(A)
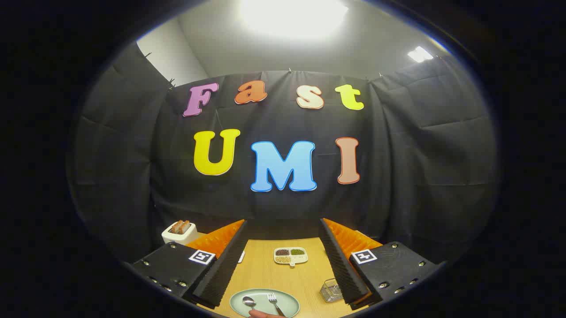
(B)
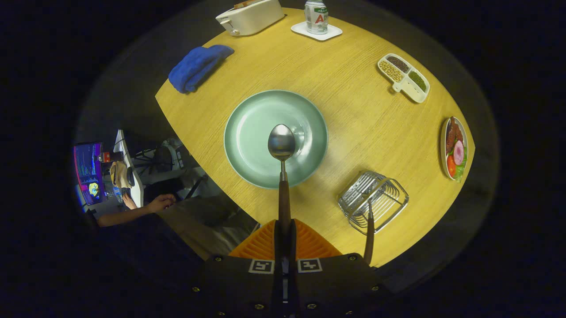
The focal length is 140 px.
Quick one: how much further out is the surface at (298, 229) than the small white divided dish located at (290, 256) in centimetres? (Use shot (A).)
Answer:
18.2
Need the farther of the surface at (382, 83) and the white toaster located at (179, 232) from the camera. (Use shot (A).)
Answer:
surface at (382, 83)
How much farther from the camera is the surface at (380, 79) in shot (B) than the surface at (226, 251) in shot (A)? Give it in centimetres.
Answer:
14.6
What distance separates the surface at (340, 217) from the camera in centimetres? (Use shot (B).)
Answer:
28.7
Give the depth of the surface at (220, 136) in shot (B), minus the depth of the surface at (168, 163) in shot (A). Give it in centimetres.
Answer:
-31.8
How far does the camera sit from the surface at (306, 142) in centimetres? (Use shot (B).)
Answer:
27.1
